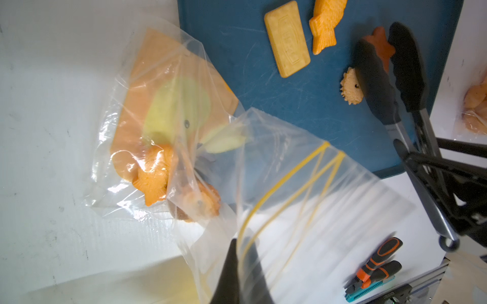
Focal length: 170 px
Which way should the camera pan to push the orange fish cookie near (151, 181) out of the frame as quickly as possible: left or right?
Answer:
right
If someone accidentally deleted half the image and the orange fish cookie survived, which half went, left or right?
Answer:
right
